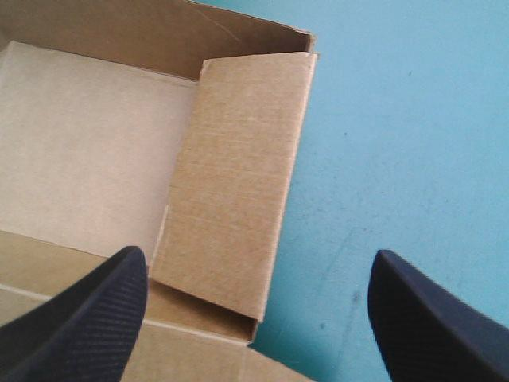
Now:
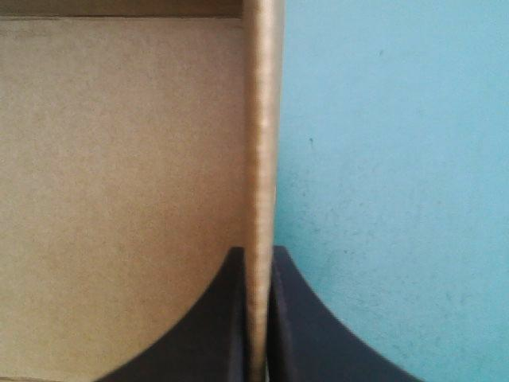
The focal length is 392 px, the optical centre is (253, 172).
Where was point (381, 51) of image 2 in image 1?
[414, 71]
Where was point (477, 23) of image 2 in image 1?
[495, 61]
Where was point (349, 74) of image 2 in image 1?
[385, 85]
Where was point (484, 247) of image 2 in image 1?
[479, 244]
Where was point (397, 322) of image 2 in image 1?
hidden
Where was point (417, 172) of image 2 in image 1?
[432, 174]
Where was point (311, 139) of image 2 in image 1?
[346, 133]
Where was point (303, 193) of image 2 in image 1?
[334, 177]
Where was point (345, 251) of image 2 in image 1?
[363, 230]
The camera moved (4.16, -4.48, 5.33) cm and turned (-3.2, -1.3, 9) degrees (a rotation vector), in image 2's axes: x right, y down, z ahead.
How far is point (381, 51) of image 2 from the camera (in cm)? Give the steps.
Same point in image 1: (414, 71)
Lens distortion: small
With the camera's turn undone = (414, 71) rotated by (3.2, 1.3, -9) degrees = (407, 21)
Disparity in y = 21 - 51 = -30 px
Pixels from centre = 21 - 172 = -151 px
Depth = (focal length * move down - pixels from centre * move ahead) / disparity = (392 * (-4.48) - (-151) * 5.33) / (-30) = (-1756.16 - (-804.83)) / (-30) = -951.33 / (-30) = 31.7 cm
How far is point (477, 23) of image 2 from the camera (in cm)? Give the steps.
Same point in image 1: (495, 61)
Lens distortion: small
With the camera's turn undone = (495, 61) rotated by (3.2, 1.3, -9) degrees = (490, -4)
Disparity in y = -4 - 23 = -27 px
Pixels from centre = -4 - 172 = -176 px
Depth = (focal length * move down - pixels from centre * move ahead) / disparity = (392 * (-4.48) - (-176) * 5.33) / (-27) = (-1756.16 - (-938.08)) / (-27) = -818.08 / (-27) = 30.3 cm
